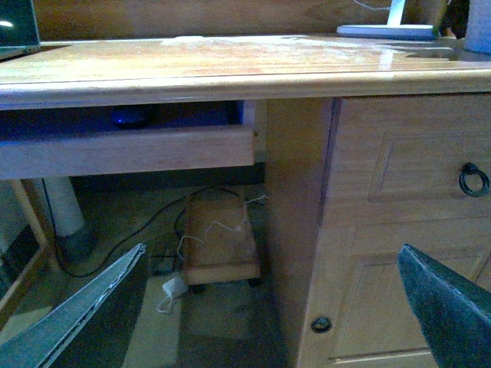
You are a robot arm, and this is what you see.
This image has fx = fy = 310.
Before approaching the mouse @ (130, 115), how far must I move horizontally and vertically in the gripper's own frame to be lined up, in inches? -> left 5.4 in; down 1.2 in
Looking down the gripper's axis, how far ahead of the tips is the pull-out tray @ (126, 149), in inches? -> ~9.3 in
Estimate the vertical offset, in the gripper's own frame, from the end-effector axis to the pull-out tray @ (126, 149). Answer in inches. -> down 2.5 in
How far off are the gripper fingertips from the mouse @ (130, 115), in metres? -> ~0.295 m
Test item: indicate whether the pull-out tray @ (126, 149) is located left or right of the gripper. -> left
